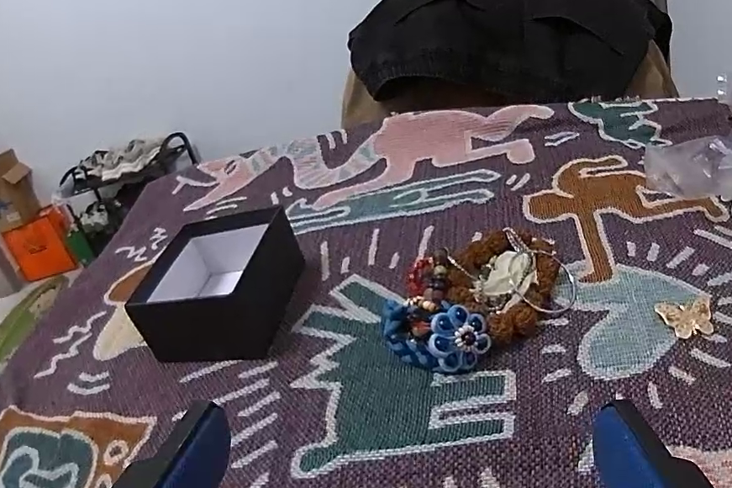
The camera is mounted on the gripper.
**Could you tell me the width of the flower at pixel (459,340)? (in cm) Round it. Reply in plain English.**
The width across the flower at pixel (459,340) works out to 4 centimeters.

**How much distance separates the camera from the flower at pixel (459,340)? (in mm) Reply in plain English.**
The flower at pixel (459,340) has a depth from the camera of 300 millimeters.

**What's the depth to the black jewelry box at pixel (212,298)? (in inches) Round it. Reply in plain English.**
Looking through the camera, the black jewelry box at pixel (212,298) is about 13 inches away.

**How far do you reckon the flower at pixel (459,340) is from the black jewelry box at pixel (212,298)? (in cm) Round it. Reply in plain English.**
The Euclidean distance from the flower at pixel (459,340) to the black jewelry box at pixel (212,298) measures 17 centimeters.

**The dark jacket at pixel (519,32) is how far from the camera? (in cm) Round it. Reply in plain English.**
The dark jacket at pixel (519,32) lies at roughly 72 centimeters from the camera.

